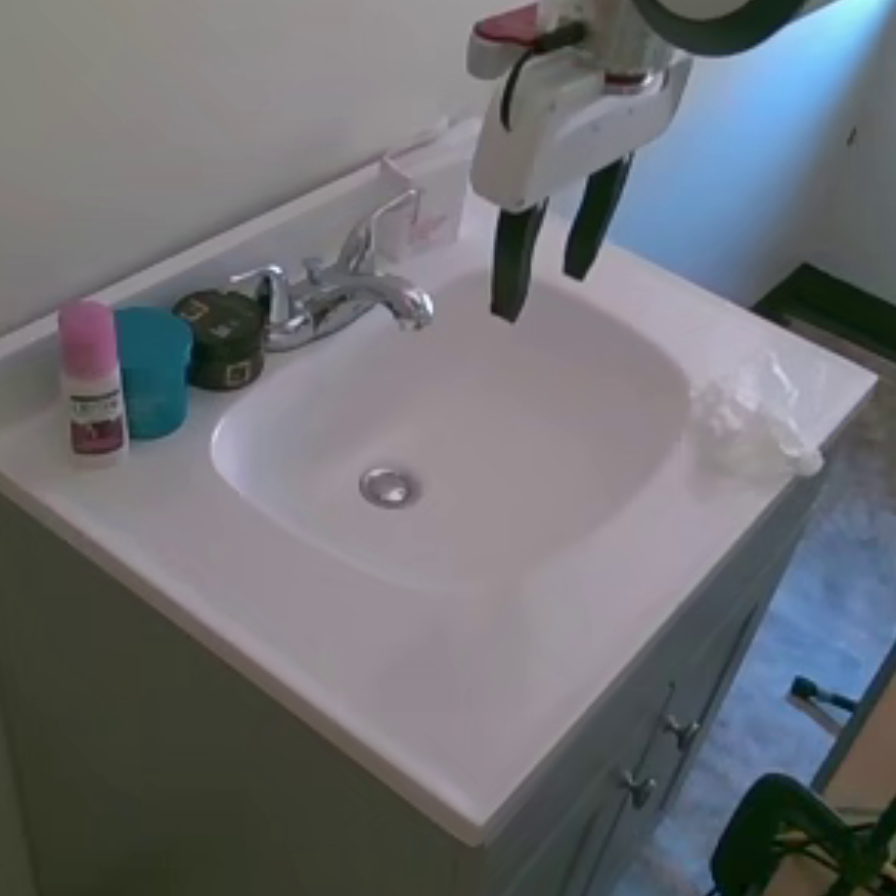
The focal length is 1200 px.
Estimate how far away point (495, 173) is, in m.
0.684
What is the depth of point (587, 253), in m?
0.838
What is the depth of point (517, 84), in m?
0.650
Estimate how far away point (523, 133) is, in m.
0.665
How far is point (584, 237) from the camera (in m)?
0.834
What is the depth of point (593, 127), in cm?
72.0
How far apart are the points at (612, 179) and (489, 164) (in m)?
0.147
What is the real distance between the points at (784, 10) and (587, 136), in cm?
18.9
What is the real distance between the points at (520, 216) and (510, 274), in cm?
4.6
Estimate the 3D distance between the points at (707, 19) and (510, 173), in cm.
15.5
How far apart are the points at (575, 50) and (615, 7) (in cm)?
3.3
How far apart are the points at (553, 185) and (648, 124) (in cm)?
11.3
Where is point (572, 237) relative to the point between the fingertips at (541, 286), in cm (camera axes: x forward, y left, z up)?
1.5, -2.3, 3.7
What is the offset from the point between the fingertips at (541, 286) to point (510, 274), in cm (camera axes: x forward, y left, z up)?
-5.5, 2.5, -0.2
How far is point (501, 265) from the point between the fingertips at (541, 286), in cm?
6.3
